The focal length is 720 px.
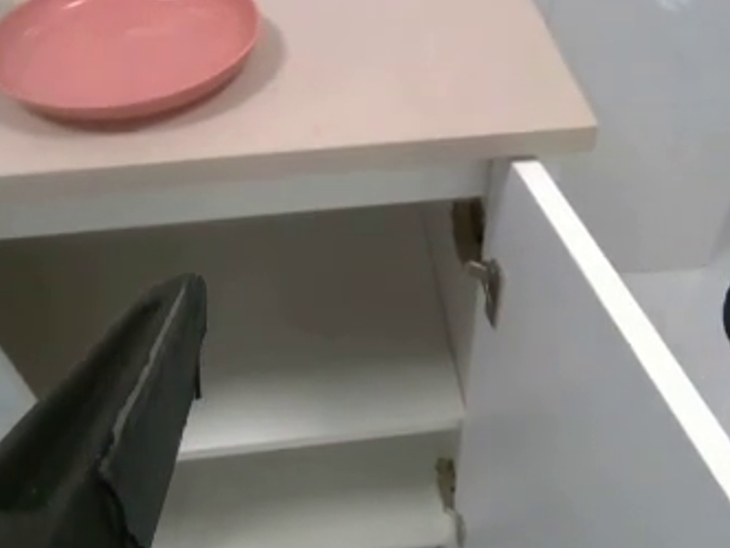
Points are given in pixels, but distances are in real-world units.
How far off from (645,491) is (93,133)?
375 millimetres

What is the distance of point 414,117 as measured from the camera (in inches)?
17.53

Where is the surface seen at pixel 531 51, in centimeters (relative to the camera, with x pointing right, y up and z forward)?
(11.6, 15.4, 50.0)

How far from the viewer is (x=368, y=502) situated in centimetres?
94.1

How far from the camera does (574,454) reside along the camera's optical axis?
45.2cm

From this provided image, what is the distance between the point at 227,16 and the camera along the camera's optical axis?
0.52 metres

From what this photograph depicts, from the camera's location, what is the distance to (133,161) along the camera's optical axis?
421 millimetres

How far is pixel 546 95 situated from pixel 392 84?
99mm

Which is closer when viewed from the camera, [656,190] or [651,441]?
[651,441]

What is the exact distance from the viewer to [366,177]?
0.46 metres

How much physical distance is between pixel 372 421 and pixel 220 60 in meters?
0.39

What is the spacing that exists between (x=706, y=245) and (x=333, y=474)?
94.4 centimetres

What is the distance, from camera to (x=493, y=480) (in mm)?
666

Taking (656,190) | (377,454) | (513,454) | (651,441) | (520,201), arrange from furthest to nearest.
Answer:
(656,190) → (377,454) → (513,454) → (520,201) → (651,441)

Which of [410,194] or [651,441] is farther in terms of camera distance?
[410,194]

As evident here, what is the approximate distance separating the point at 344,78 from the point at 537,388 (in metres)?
0.25

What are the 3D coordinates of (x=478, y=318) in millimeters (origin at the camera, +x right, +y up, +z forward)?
(96, -37, 600)

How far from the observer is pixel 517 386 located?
53.9cm

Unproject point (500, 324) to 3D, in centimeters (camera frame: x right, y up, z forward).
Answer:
(10.5, -3.9, 54.7)

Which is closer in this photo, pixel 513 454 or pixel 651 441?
pixel 651 441

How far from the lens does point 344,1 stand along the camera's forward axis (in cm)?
55.7

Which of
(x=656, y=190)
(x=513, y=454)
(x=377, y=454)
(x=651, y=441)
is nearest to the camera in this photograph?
(x=651, y=441)

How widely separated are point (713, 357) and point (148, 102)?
116.8 cm
